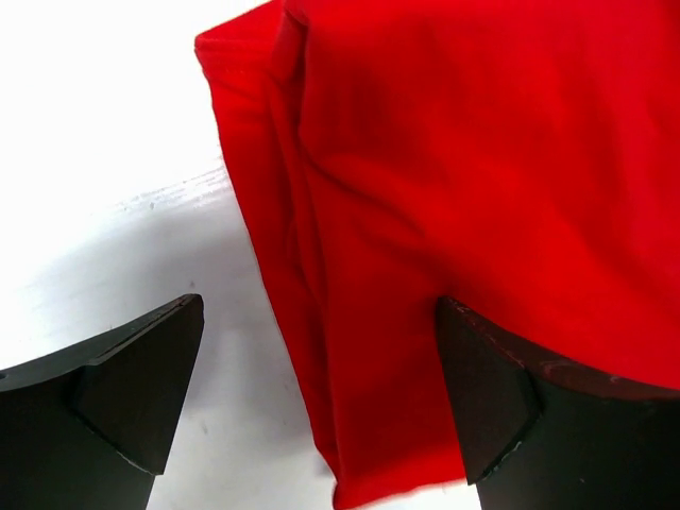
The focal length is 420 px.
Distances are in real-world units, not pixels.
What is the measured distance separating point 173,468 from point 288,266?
107mm

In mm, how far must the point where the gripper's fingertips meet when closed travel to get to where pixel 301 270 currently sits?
16

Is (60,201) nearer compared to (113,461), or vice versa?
(113,461)

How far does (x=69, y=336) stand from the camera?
0.534 feet

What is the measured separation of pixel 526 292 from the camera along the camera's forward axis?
15.2 centimetres

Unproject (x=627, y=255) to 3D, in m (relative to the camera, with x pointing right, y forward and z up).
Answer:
(0.114, 0.159, 0.001)

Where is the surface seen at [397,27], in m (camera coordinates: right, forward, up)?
(0.020, 0.128, 0.072)

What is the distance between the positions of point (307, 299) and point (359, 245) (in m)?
0.035

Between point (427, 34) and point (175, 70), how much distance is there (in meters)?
0.087

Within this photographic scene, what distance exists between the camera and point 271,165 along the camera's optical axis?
152 mm

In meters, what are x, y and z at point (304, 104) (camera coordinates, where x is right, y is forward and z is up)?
(-0.009, 0.133, 0.049)

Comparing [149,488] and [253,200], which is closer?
[149,488]

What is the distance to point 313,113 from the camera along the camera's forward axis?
133 mm

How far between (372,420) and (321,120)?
0.354 ft

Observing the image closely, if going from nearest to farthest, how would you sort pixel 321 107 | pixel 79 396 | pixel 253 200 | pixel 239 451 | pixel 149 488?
pixel 79 396 → pixel 149 488 → pixel 321 107 → pixel 253 200 → pixel 239 451

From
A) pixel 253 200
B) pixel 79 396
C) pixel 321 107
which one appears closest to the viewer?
pixel 79 396

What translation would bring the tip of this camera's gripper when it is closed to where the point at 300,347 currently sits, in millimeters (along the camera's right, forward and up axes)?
(-7, 18, -19)

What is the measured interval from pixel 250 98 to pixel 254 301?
0.256 feet

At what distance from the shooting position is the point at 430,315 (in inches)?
5.90

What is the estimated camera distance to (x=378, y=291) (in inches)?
5.70

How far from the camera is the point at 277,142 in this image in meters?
0.150

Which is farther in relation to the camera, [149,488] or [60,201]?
[60,201]

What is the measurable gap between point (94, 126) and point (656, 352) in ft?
0.771

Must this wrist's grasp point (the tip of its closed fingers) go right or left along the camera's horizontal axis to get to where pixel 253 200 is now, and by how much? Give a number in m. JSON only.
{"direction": "left", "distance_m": 0.024}

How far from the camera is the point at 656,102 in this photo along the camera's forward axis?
0.150m

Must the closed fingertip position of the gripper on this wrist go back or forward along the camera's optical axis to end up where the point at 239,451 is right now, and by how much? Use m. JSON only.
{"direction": "forward", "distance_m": 0.037}

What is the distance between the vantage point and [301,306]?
6.44 inches
